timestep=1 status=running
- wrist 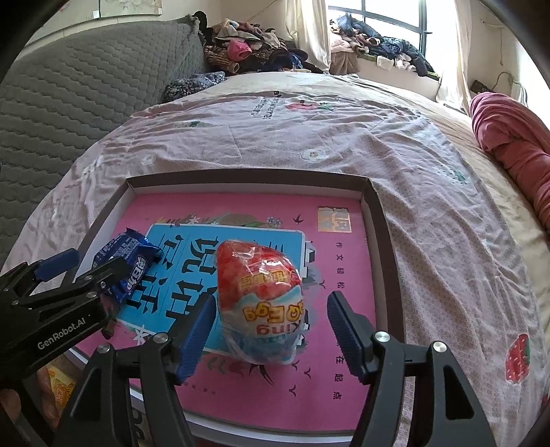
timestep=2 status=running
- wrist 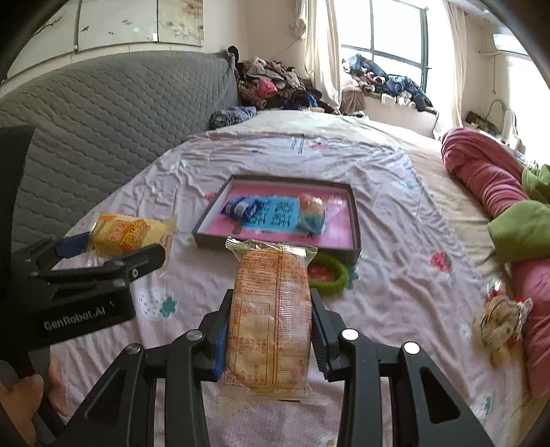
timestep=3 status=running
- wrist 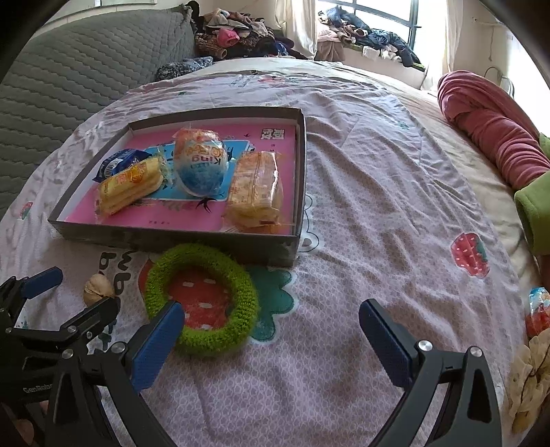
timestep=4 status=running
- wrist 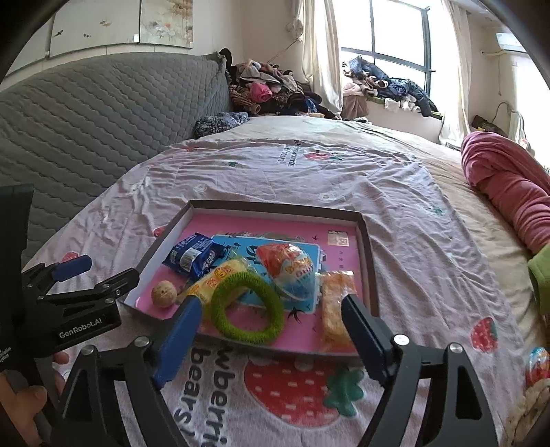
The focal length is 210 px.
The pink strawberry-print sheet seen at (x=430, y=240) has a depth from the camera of 11.6 inches.
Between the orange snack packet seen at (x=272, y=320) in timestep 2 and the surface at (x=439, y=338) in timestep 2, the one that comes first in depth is the orange snack packet seen at (x=272, y=320) in timestep 2.
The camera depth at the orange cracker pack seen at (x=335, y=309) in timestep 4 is 7.8 inches.
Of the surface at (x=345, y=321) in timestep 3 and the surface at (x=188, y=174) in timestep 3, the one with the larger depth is the surface at (x=188, y=174) in timestep 3.
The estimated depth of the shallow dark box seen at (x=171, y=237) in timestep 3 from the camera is 5.4 inches.
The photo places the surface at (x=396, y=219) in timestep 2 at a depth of 16.8 inches.
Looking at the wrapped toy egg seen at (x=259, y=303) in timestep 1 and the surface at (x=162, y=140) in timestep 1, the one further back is the surface at (x=162, y=140) in timestep 1.
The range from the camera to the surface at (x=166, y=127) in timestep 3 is 11.2 inches.
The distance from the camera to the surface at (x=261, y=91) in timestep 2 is 57.0 inches.
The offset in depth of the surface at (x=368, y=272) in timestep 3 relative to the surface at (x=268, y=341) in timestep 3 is 1.0 inches.
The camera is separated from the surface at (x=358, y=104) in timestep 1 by 17.9 inches.
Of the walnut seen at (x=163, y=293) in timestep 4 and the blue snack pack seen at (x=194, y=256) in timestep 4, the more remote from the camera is the blue snack pack.
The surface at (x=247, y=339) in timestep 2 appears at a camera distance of 3.3 inches.
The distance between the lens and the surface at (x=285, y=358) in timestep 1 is 4.7 inches.
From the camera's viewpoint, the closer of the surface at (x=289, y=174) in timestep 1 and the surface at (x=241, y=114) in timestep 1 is the surface at (x=289, y=174) in timestep 1.
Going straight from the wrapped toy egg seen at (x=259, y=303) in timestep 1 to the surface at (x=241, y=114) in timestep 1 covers 16.6 inches.
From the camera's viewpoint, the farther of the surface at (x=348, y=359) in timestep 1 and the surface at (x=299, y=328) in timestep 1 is the surface at (x=299, y=328) in timestep 1.
